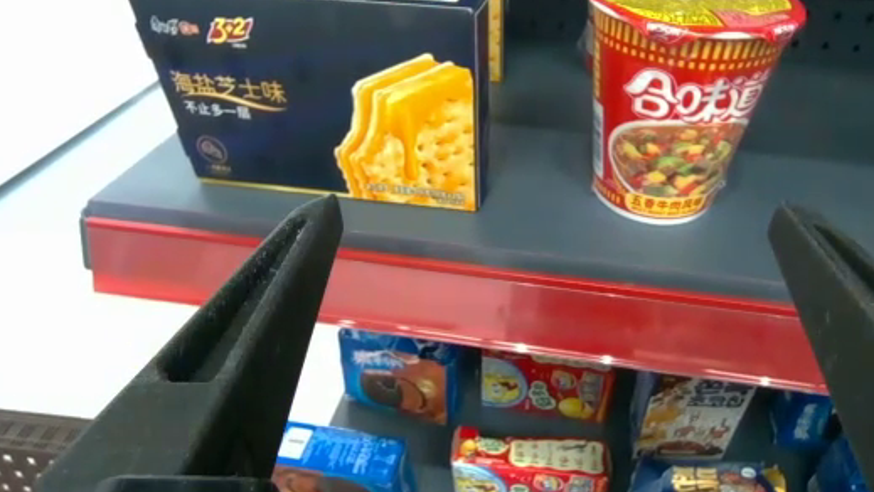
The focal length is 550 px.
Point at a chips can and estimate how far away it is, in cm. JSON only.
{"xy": [698, 27], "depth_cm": 25.1}
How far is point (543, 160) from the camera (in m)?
0.380
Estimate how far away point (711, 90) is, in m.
0.272
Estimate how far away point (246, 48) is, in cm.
31.2
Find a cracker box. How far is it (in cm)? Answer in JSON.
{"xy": [514, 470], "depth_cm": 61.5}
